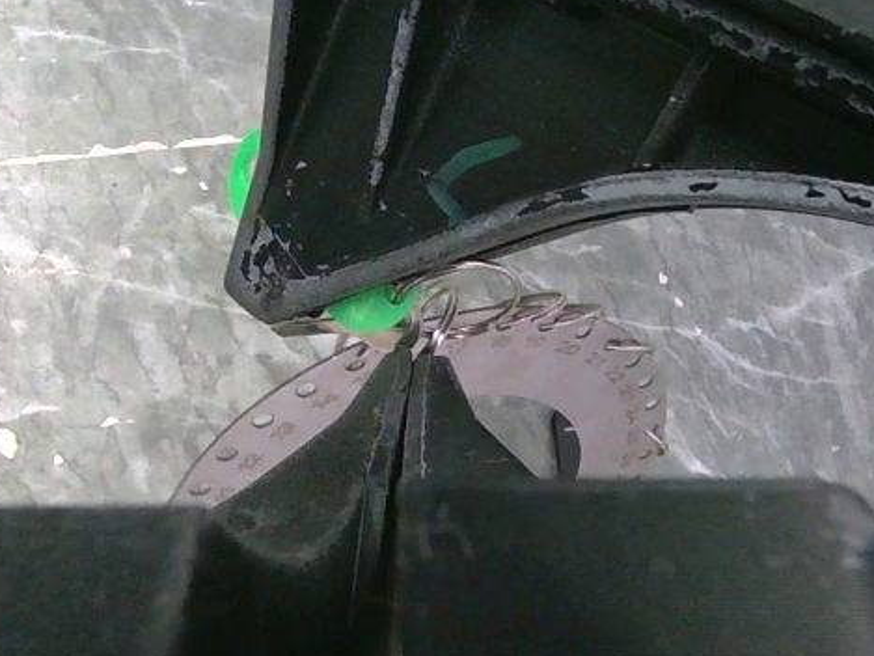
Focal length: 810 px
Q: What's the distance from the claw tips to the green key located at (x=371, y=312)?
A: About 1.7 centimeters.
